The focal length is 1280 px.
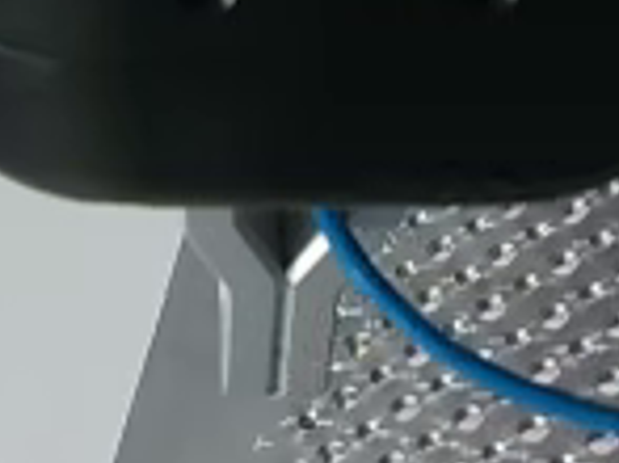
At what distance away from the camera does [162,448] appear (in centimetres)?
42.1

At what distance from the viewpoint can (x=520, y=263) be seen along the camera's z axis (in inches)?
17.07

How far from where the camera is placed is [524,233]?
43.9 centimetres

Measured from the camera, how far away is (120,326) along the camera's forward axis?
1.206 meters

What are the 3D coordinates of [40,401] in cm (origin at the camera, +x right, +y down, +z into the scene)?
(-25.2, 16.0, 117.7)

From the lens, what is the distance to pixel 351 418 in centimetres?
41.4

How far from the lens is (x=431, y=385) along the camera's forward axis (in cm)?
41.6

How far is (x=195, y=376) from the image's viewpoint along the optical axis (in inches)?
17.02

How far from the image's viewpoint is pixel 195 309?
446 mm

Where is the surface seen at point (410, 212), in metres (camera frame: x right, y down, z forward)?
(0.035, -0.006, 0.450)

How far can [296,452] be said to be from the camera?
1.350ft
